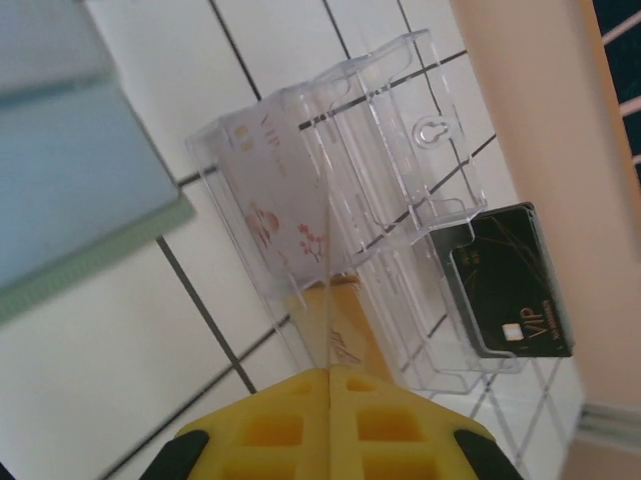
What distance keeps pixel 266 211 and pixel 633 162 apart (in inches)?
16.28

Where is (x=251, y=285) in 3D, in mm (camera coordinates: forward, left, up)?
(230, 40, -24)

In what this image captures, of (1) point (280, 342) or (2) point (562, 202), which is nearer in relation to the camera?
(1) point (280, 342)

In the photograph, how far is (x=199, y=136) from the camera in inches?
8.60

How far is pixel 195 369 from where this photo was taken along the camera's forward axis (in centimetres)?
20.4

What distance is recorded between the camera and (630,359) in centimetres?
51.0

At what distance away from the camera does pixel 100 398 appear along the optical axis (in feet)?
0.572

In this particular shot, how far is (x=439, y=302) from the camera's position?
34.5 cm

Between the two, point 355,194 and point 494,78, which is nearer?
point 355,194

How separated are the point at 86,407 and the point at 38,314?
0.045 meters

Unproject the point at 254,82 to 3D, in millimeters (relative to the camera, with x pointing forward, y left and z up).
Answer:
(247, 41, 101)

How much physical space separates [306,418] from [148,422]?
0.152 meters

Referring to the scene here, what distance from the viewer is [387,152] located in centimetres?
32.4

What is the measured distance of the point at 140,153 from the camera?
0.195 meters

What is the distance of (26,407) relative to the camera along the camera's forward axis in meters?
0.157

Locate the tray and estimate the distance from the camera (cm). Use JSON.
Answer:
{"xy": [401, 200], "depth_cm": 32.8}

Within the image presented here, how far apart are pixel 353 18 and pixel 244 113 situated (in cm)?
17.8

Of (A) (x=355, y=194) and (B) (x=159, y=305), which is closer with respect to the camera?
(B) (x=159, y=305)
